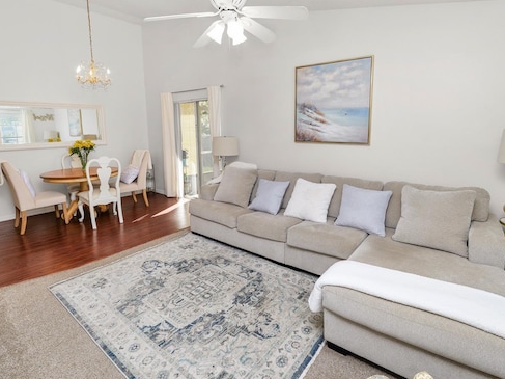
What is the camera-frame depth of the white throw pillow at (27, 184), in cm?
370.5
